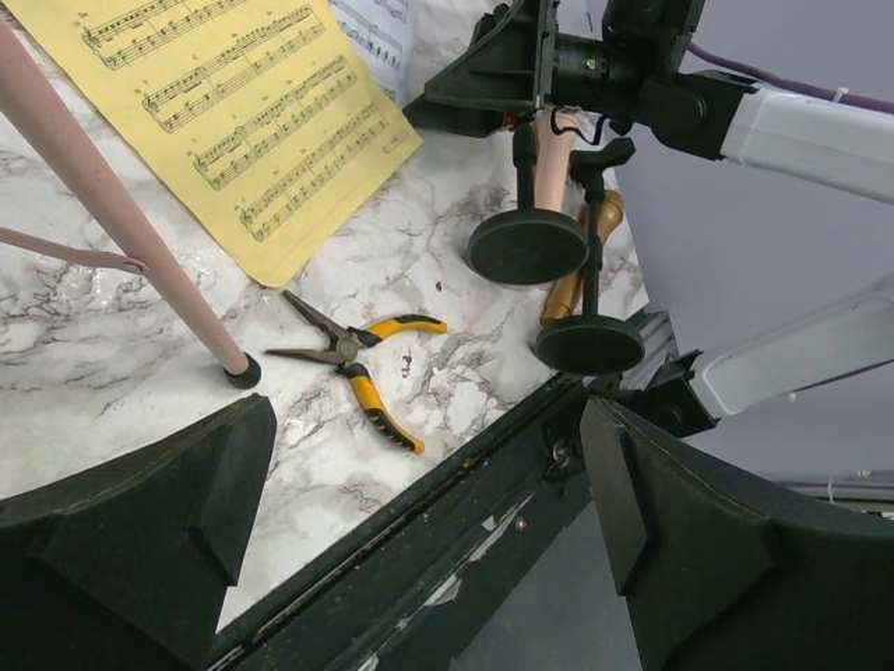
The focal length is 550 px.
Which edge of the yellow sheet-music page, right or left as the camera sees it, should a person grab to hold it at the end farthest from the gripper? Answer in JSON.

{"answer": "left"}

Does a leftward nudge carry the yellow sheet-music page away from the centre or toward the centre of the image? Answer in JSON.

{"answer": "away from the centre"}

